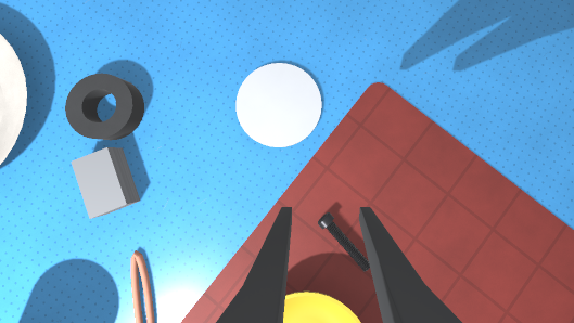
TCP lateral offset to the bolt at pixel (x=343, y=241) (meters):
0.022 right
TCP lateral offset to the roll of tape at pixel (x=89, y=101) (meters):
0.222 left
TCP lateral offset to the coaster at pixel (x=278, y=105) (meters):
0.041 left
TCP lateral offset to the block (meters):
0.195 left
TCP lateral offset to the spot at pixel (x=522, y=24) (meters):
0.218 right
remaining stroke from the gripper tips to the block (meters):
0.097
